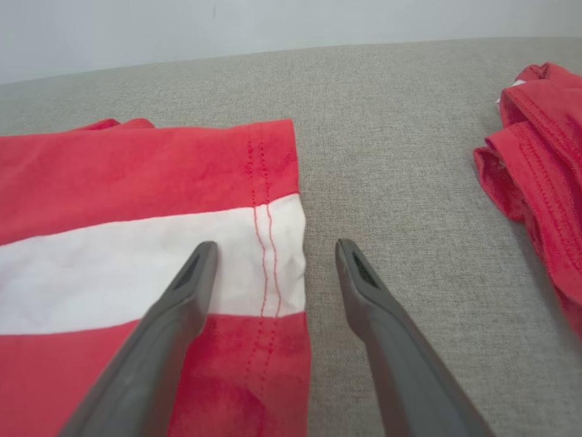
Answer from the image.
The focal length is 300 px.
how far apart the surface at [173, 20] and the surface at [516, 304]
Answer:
0.533 metres.
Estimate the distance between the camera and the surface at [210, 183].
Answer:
0.119 metres.
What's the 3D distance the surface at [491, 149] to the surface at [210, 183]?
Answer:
0.148 metres.
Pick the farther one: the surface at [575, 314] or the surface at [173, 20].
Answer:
The surface at [173, 20].
